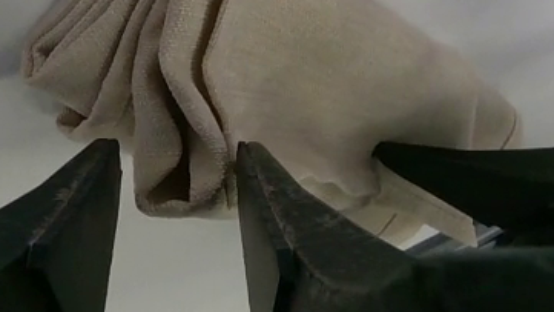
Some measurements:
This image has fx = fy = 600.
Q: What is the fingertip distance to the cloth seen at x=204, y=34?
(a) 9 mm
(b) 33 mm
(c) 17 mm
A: b
